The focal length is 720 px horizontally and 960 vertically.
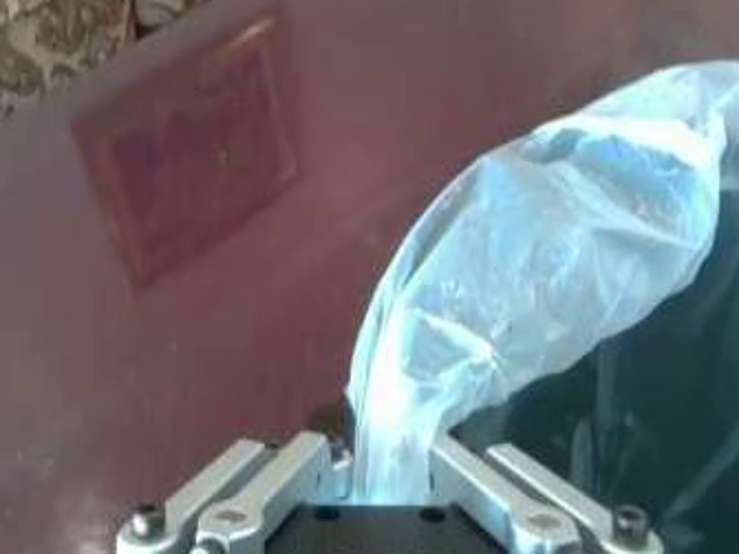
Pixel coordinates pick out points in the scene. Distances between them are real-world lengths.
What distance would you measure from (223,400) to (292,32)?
405 mm

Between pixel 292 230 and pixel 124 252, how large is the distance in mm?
159

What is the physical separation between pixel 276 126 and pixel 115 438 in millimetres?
303

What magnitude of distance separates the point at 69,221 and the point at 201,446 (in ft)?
0.876

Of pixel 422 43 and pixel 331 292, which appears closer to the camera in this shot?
pixel 331 292

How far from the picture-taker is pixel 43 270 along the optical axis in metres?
0.661

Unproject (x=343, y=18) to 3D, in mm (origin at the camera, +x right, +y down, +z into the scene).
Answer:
(-34, -234, 848)

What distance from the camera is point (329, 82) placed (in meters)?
0.780

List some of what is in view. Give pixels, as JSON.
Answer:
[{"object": "bag", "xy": [581, 248]}]

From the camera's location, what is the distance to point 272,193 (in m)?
0.691

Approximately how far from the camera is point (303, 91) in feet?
2.554

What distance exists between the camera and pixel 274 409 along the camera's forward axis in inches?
21.84

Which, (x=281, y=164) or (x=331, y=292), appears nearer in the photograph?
(x=331, y=292)

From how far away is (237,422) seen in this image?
553 millimetres

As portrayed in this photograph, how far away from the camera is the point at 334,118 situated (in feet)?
2.449

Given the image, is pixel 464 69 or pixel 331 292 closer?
pixel 331 292

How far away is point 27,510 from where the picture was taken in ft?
1.720

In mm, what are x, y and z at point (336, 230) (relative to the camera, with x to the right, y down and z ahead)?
(-32, -33, 655)
